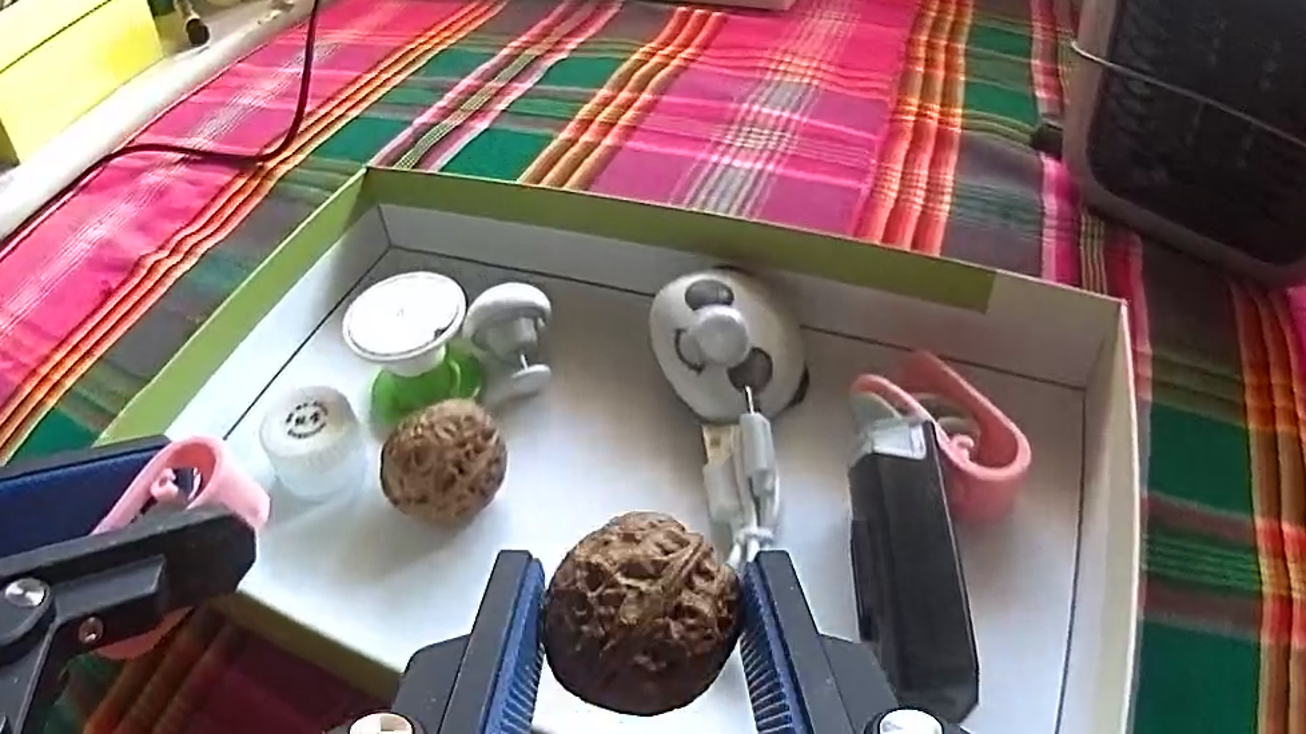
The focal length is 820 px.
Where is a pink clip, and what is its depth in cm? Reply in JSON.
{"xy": [972, 441], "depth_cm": 19.0}
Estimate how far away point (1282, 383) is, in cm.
20.8
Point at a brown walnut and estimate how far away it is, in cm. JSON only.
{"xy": [634, 630], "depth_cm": 10.7}
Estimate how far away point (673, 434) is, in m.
0.217
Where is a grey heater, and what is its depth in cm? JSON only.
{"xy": [1234, 72], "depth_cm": 20.0}
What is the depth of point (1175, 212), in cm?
24.0
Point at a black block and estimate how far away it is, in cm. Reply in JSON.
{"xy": [907, 583], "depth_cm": 15.2}
